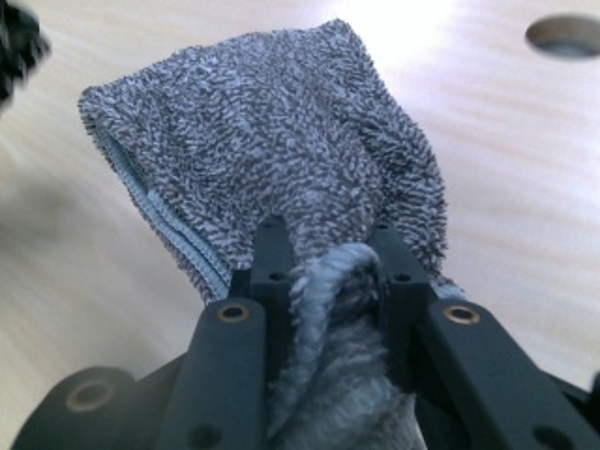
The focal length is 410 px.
From the lens, the spot at pixel 497,162 is about 208 millimetres away.
Weighing the spot at pixel 424,409 against the spot at pixel 255,216 for camera distance, the nearer is the spot at pixel 424,409.
The spot at pixel 222,135 sits 125 millimetres from the camera.
Behind the spot at pixel 359,244, at a greater camera distance, sits the spot at pixel 135,105, by 44 millimetres.
The depth of the spot at pixel 227,182 is 116 millimetres.
The actual distance between the spot at pixel 227,182 and the spot at pixel 255,216 is close to 15 millimetres.
